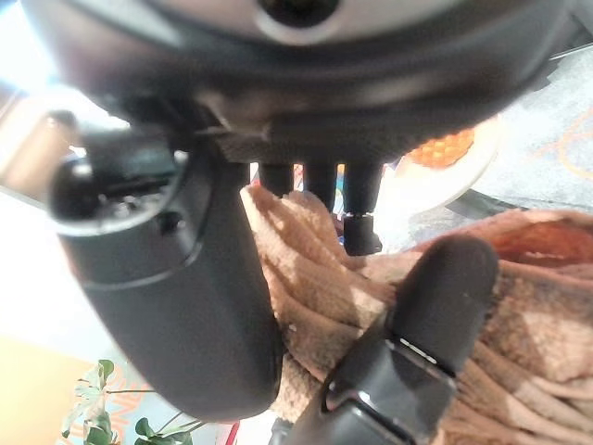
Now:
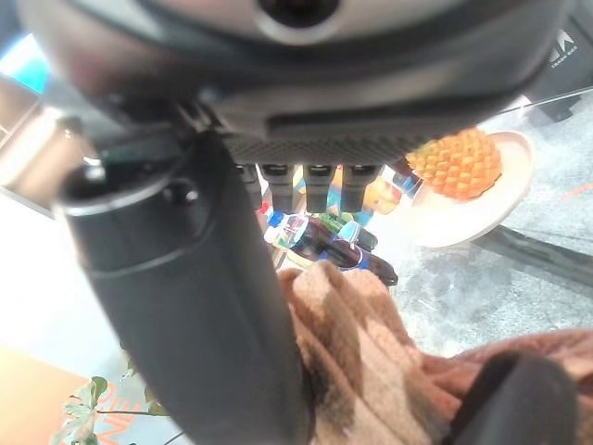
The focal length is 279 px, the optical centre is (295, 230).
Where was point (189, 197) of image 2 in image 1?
moved
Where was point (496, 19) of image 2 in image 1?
on the gripper
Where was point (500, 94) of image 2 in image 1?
on the gripper
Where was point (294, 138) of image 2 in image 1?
on the gripper
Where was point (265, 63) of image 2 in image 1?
on the gripper
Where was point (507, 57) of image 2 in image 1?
on the gripper
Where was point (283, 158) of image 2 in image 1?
on the gripper
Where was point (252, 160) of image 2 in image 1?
on the gripper
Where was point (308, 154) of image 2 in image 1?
on the gripper
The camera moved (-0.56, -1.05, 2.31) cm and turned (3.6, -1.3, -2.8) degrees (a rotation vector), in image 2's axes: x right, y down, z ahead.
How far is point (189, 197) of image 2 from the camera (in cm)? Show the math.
Match in image 1: it moved, so can't triangulate
Depth ≈ 5.4 cm
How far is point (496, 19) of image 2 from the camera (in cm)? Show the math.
Match in image 1: it moves with the camera, so can't triangulate
Depth ≈ 4.1 cm
